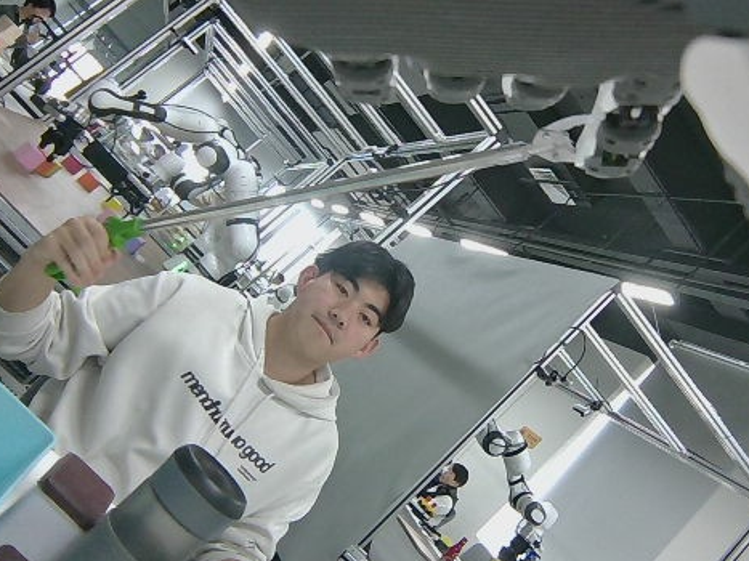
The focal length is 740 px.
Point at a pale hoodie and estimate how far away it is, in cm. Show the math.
Location: (182, 379)
Edge pixels: (68, 291), (310, 507)
Span in the image = sqrt((310 - 68)^2 + (507 - 291)^2) = 324 px
Real span ≈ 57.7 cm
Depth = focal length * real span / span in the image = 740 * 57.7 / 324 = 131.8 cm
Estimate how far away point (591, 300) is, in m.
2.466
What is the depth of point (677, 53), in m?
0.098
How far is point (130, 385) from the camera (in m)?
1.232
